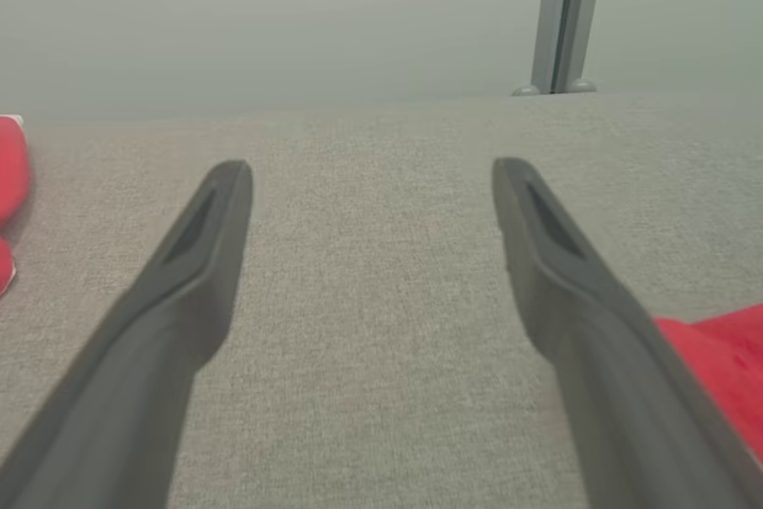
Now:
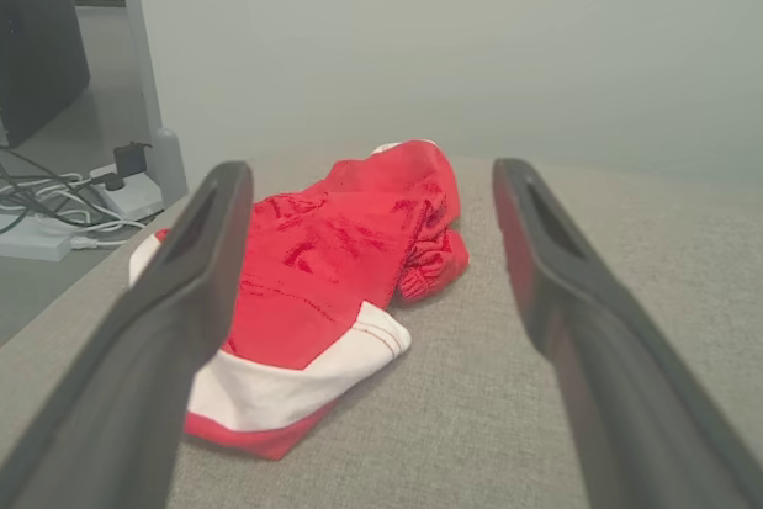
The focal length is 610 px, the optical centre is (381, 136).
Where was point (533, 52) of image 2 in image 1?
out of view
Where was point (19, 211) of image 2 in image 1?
out of view
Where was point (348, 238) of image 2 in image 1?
out of view
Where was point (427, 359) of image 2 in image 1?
out of view
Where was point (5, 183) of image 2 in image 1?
out of view
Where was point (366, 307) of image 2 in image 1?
out of view
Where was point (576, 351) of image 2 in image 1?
on the gripper
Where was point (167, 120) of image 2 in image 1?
out of view
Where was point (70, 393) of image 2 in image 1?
on the gripper
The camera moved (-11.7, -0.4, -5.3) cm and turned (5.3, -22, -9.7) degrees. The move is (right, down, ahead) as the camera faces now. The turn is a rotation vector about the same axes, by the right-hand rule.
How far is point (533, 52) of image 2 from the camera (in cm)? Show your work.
In image 1: out of view, so can't triangulate
Depth ≈ 74.8 cm
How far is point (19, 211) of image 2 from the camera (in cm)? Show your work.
In image 1: out of view, so can't triangulate
Depth ≈ 119.3 cm
